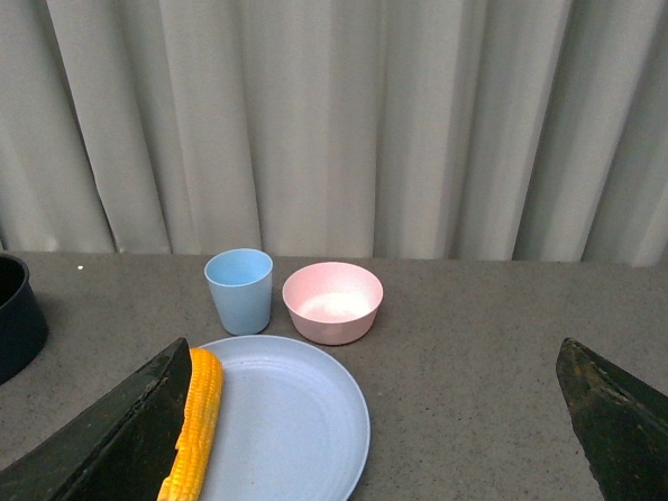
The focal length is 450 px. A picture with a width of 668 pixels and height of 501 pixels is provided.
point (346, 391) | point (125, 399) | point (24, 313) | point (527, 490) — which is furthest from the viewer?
point (24, 313)

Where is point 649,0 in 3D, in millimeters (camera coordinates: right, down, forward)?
(351, -278, 498)

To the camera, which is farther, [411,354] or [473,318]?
[473,318]

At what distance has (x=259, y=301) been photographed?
0.512 meters

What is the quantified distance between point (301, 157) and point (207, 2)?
0.213 metres

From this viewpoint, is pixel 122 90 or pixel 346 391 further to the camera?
pixel 122 90

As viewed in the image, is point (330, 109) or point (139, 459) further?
point (330, 109)

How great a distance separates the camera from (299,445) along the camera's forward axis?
403 millimetres

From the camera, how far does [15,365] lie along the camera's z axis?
479 mm

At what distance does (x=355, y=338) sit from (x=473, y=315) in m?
0.162

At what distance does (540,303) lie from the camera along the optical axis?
58.9cm

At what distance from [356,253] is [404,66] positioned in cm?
27.5

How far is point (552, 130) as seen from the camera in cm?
61.8

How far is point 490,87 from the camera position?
0.592 metres

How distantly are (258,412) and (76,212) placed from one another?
444mm

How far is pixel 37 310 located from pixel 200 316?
7.32 inches

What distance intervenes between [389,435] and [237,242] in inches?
15.04

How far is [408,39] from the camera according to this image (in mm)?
549

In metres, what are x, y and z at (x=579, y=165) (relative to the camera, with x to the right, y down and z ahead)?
(0.338, -0.117, 0.614)

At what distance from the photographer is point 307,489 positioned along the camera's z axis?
36.8 cm

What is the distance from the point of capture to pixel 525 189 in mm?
635

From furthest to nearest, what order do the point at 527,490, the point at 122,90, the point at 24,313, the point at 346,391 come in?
the point at 122,90 > the point at 24,313 > the point at 346,391 > the point at 527,490

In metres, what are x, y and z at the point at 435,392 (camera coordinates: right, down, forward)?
(0.104, 0.146, 0.460)
